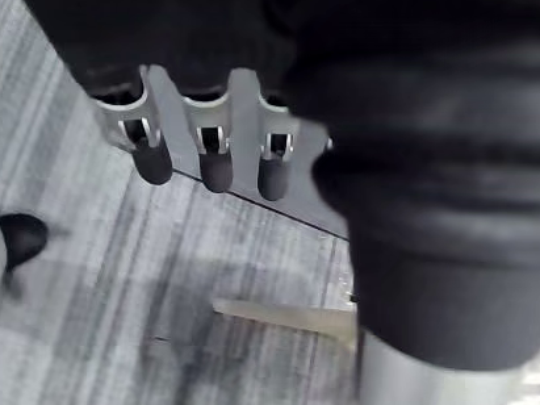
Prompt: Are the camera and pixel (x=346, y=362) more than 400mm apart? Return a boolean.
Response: True

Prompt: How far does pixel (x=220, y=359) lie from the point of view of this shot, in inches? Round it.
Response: Around 25in.

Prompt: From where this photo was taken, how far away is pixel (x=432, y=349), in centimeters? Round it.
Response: Around 6cm.

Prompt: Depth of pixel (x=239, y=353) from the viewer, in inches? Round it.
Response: Around 25in.

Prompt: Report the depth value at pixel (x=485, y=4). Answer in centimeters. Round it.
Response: Around 4cm.

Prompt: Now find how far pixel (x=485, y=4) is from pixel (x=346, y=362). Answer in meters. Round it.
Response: Around 0.79m.

